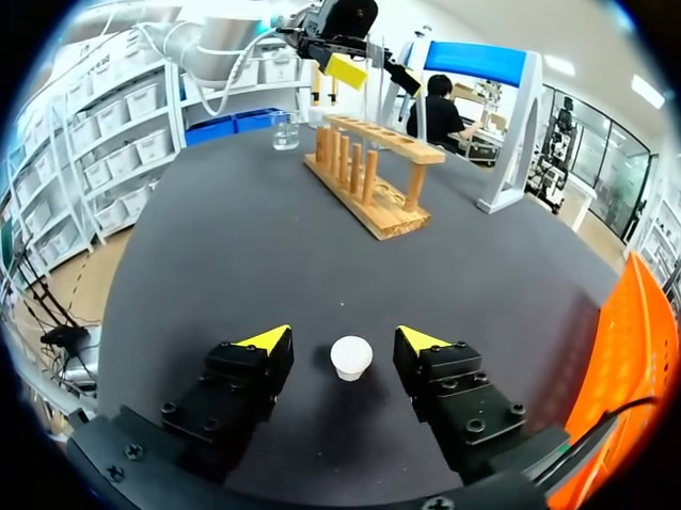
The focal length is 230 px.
1. Depth of the point at x=272, y=62 minus depth of the small white stopper at x=351, y=359?
a: 110 centimetres
b: 525 centimetres
c: 50 centimetres
d: 240 centimetres
a
2. Estimate the distance from the camera to the point at x=528, y=314.
a: 45 centimetres
b: 14 centimetres
c: 26 centimetres
b
3. camera to the point at x=500, y=340 distance pls
a: 13 centimetres
b: 6 centimetres
a
4. What's the camera depth reading for the point at x=275, y=263?
a: 19 centimetres
b: 4 centimetres
c: 9 centimetres
d: 42 centimetres
a
5. distance the small white stopper at x=351, y=359 and the point at x=528, y=314
a: 67 centimetres
b: 17 centimetres
c: 8 centimetres
d: 33 centimetres
b
6. Work out which of the point at x=405, y=428 and the point at x=332, y=60 is closer to the camera.
a: the point at x=405, y=428
b: the point at x=332, y=60
a
7. Can you estimate how far the point at x=405, y=428 is from the point at x=341, y=124?
a: 61 centimetres
b: 33 centimetres
b
8. What's the camera depth reading for the point at x=341, y=124?
a: 56 centimetres
b: 27 centimetres
c: 117 centimetres
b
